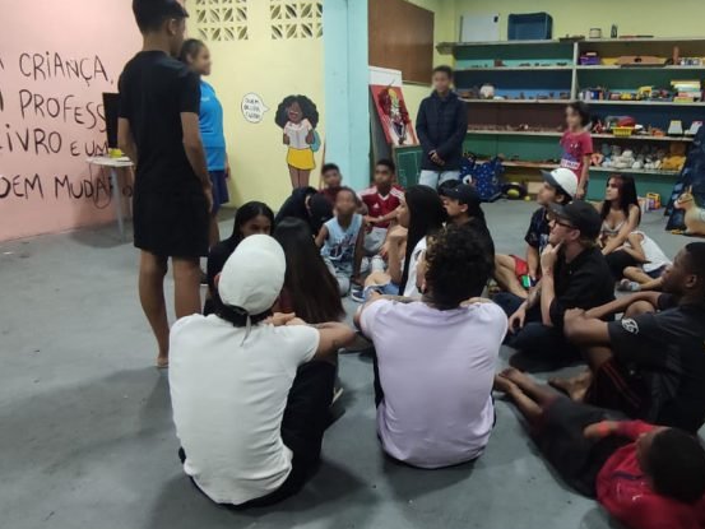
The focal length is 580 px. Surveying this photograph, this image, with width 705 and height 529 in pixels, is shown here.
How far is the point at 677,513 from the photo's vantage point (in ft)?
4.10

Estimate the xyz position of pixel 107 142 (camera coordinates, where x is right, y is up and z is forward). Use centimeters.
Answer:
(-227, 117, 595)

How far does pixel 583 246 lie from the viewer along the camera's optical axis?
7.49 ft

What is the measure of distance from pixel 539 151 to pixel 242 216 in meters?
5.80

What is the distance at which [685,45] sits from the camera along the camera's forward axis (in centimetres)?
639

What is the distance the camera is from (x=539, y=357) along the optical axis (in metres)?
2.64

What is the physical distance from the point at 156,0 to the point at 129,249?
10.1 feet

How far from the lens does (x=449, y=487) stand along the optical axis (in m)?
1.78

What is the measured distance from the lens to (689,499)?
1.23 meters

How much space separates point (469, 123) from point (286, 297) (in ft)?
21.3

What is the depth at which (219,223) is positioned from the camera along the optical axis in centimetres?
612

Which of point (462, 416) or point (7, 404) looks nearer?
point (462, 416)

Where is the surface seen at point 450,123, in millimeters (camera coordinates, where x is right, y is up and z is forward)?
(877, 1244, 4986)

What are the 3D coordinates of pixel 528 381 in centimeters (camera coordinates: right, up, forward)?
(68, -45, 214)

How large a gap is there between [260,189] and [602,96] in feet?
14.2

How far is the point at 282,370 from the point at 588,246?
141 centimetres

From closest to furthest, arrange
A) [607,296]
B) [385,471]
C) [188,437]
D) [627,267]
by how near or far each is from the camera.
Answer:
[188,437] → [385,471] → [607,296] → [627,267]

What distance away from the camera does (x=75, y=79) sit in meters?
5.71

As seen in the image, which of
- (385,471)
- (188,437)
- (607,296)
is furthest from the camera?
(607,296)

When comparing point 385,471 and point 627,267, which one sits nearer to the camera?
point 385,471

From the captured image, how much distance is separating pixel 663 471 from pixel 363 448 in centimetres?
104

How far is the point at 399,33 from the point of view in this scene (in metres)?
6.59

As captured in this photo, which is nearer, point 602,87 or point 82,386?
point 82,386
